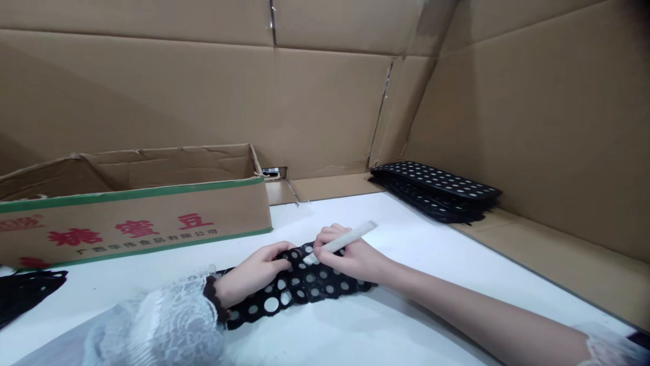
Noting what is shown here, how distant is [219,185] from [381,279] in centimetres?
26.2

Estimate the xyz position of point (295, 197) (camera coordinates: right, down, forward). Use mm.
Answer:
(-86, 55, 490)

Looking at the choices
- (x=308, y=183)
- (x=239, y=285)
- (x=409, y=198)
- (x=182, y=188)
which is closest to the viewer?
(x=239, y=285)

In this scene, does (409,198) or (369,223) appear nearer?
(369,223)

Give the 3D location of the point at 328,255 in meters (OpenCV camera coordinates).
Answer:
(0.004, 0.119, 0.207)

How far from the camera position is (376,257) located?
0.692 ft

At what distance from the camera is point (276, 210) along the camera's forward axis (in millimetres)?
420

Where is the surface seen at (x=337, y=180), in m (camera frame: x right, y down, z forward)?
(0.042, -0.012, 0.632)

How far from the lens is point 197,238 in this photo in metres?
0.274

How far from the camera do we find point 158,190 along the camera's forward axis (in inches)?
7.85

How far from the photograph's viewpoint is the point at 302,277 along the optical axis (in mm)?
236

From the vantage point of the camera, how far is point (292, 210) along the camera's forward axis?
428 mm

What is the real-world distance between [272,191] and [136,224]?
0.327 meters

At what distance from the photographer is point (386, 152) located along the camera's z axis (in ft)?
2.293

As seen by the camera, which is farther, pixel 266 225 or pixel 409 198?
pixel 409 198

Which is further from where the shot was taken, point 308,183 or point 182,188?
point 308,183

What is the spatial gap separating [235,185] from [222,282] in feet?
0.529

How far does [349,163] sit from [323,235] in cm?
48.4

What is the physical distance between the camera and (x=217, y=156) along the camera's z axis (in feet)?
1.551

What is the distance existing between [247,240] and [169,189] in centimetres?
18.0

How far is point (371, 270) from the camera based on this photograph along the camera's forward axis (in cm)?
20.0

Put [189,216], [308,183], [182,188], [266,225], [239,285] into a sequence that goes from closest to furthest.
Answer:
[239,285] < [182,188] < [189,216] < [266,225] < [308,183]

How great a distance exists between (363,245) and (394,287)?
65mm
